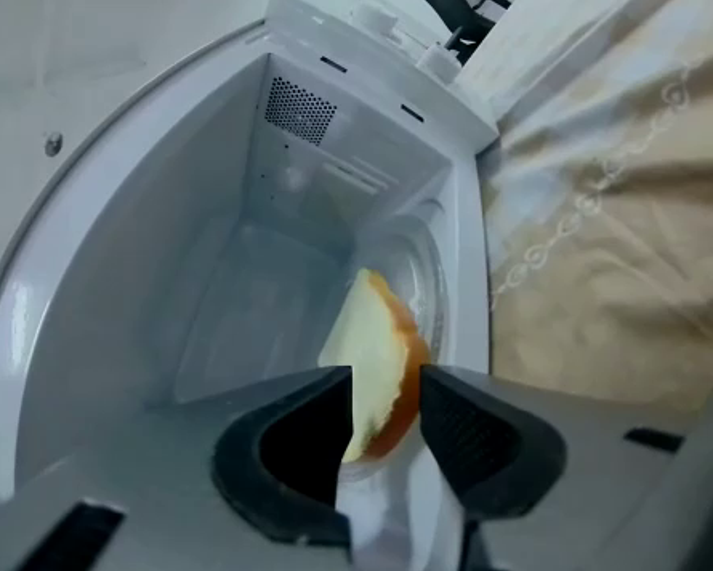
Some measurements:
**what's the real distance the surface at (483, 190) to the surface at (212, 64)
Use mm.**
Just about 248 millimeters.

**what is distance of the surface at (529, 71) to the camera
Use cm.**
The surface at (529, 71) sits about 16.4 centimeters away.

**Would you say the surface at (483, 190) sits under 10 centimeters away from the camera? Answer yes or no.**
no

